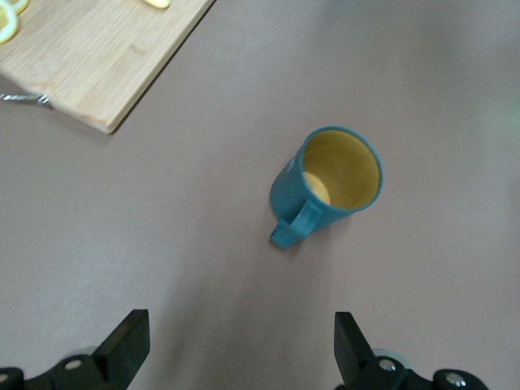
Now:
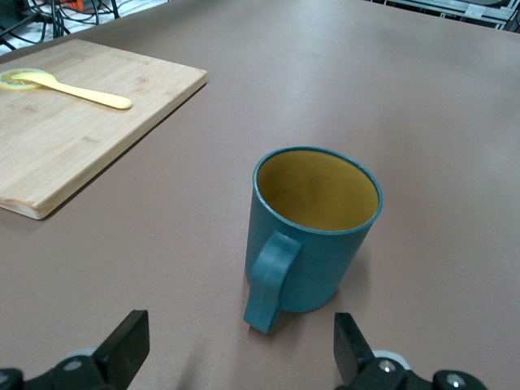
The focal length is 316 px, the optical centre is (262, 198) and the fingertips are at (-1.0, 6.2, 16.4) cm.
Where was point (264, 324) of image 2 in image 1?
[283, 245]
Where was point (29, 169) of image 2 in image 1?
[91, 82]
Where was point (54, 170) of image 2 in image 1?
[113, 85]
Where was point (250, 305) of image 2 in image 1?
[278, 234]
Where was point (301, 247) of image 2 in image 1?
[322, 215]
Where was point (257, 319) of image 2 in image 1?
[280, 242]
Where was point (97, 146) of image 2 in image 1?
[145, 59]
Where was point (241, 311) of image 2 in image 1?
[265, 230]
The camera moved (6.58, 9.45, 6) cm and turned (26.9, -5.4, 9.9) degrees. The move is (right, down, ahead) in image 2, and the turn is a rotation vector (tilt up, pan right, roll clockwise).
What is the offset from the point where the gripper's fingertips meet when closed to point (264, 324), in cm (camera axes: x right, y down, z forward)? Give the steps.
In image 1: (283, 245)
Lens distortion: small
With the camera's turn undone = (283, 245) rotated by (-26.9, 5.4, -9.9) degrees = (346, 415)
Parallax in y = 415 - 324 = 91 px
Pixels from centre = 415 - 198 = 217 px
Depth = (focal length * move down - pixels from centre * move ahead) / parallax = (316 * 9.45 - 217 * 6) / 91 = (2986.2 - 1302) / 91 = 1684.2 / 91 = 18.5 cm
Right of the camera = (x - centre x) * depth / focal length = (264 - 262) * 18.5 / 316 = 0.1 cm
Down from the camera = (y - centre y) * depth / focal length = (324 - 198) * 18.5 / 316 = 7.4 cm
From the fingertips = (right, down, depth) - fingertips = (0.1, 7.4, 18.5) - (-1.0, 6.2, 16.4) = (1.1, 1.2, 2.1) cm
Would closing now pinch that exact spot? no
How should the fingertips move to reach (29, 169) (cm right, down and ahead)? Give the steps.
In image 1: (91, 82)
Lens distortion: small
With the camera's turn undone = (91, 82) rotated by (-26.9, 5.4, -9.9) degrees = (130, 262)
Parallax in x = 130 - 29 = 101 px
Pixels from centre = 130 - 262 = -132 px
Depth = (focal length * move right - pixels from centre * move ahead) / parallax = (316 * 6.58 - (-132) * 6) / 101 = (2079.28 - (-792)) / 101 = 2871.28 / 101 = 28.4 cm
Right of the camera ≈ -21.2 cm
Down from the camera ≈ -2.7 cm
From the fingertips = (right, down, depth) - fingertips = (-21.2, -2.7, 28.4) - (-1.0, 6.2, 16.4) = (-20.2, -8.9, 12.0) cm
Would closing now pinch that exact spot? no
